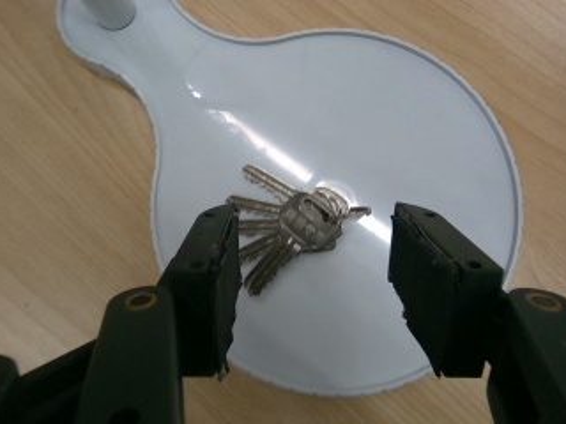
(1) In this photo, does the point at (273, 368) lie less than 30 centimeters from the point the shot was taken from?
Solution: Yes.
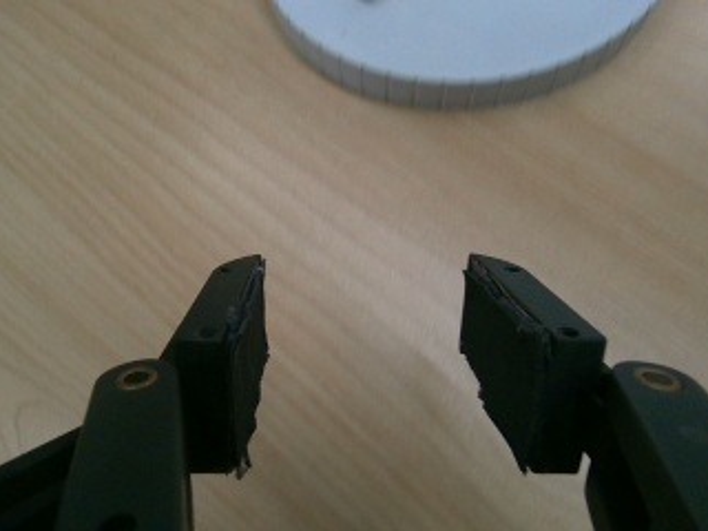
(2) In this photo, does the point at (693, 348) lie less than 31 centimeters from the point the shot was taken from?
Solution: Yes.
